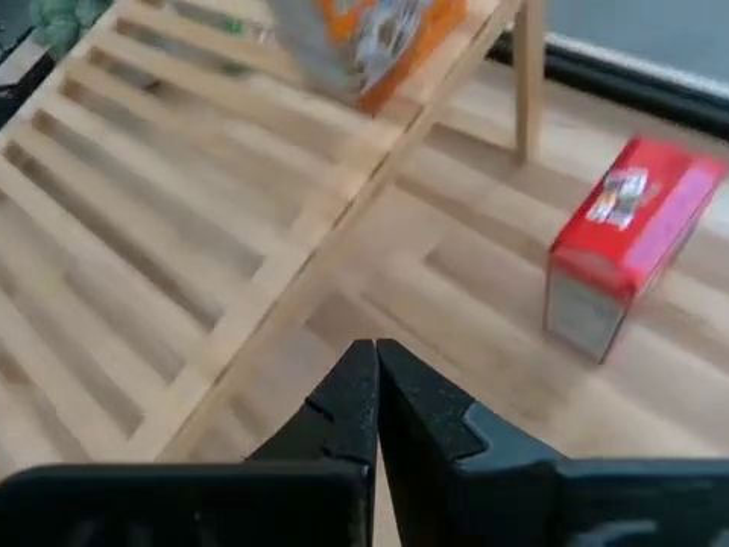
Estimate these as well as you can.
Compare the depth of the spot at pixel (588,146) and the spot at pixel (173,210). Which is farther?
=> The spot at pixel (588,146).
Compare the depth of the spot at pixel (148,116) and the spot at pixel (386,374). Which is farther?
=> The spot at pixel (148,116).
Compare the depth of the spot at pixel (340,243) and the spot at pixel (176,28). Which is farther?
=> The spot at pixel (176,28).
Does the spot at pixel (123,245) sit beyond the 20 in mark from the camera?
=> No.
